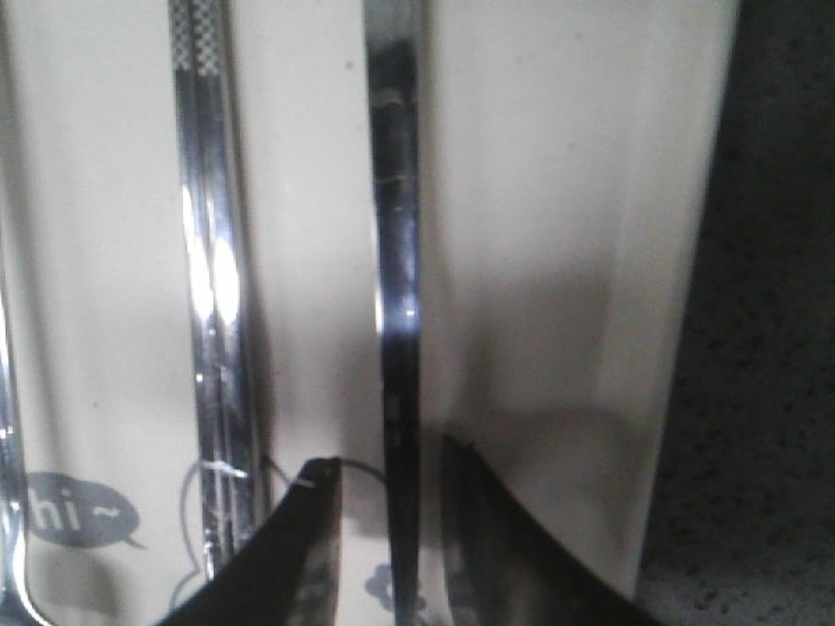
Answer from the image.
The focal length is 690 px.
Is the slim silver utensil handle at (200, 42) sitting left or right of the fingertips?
left
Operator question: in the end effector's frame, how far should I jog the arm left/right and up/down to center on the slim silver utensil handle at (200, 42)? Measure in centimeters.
left 3.3, up 7.3
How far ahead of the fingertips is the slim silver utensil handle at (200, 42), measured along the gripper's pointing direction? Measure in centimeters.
2.3
